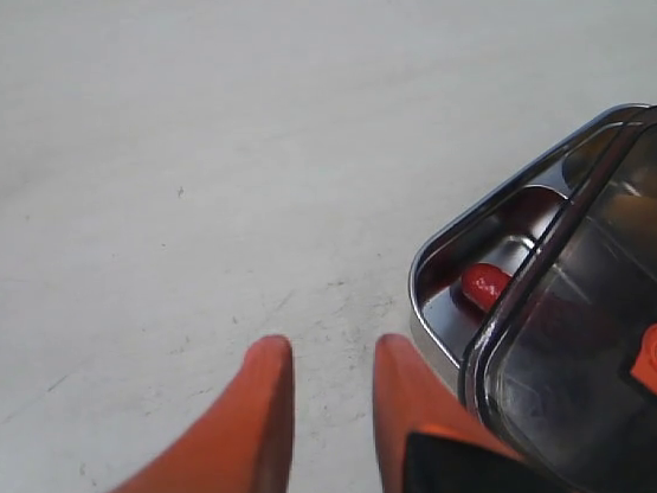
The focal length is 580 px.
1. Tell me which of pixel [53, 337] and pixel [250, 180] is more distant from the lens.
pixel [250, 180]
2. What is the true 3D distance from the steel lunch box @ [542, 164] to the sausage @ [484, 285]? Round it.
around 3 in
3. Checking: how far is the steel lunch box @ [542, 164] from my camera right now? Round it.
around 14 in
